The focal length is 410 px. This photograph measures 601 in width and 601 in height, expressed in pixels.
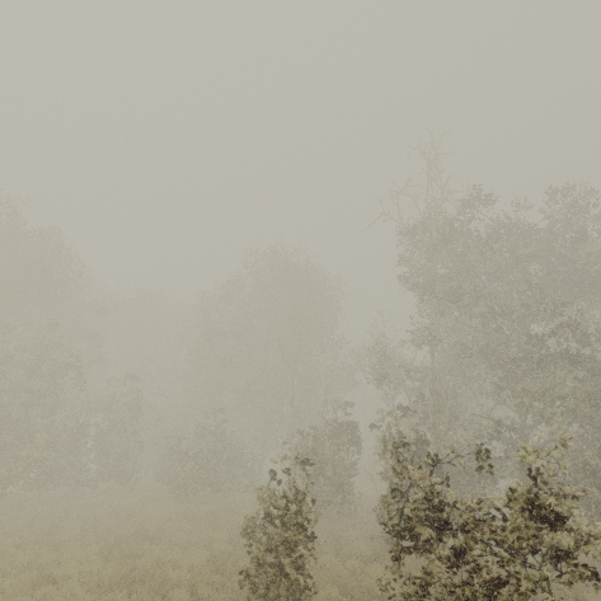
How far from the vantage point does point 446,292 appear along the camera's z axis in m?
15.3

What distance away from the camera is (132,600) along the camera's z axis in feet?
28.4

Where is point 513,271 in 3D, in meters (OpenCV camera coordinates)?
(9.22, -1.25, 17.09)

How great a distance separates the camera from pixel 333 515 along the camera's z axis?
17860 millimetres

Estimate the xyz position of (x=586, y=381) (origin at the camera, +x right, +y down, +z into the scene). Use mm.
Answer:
(9173, 2608, 12699)

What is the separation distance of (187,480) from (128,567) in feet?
37.4

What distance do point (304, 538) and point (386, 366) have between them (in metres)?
13.1

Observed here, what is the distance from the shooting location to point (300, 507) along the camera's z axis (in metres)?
8.09

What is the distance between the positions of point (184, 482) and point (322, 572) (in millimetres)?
11059

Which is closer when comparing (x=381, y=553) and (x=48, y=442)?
(x=381, y=553)

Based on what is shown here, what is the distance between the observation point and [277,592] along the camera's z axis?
25.1 ft

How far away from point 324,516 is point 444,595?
13621 millimetres

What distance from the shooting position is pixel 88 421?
22.4 m

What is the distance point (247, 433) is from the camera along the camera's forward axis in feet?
113

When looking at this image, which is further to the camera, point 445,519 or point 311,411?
point 311,411

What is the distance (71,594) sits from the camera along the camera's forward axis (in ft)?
30.1

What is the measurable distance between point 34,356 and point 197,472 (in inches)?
366

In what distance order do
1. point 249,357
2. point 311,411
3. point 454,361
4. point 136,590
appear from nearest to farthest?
point 136,590
point 454,361
point 311,411
point 249,357

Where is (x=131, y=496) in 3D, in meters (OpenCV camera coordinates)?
(-8.29, 9.68, 20.75)

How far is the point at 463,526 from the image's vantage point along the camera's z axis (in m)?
5.37

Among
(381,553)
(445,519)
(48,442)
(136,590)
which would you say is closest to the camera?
(445,519)

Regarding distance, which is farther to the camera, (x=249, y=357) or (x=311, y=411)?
(x=249, y=357)

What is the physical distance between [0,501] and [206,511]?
851cm
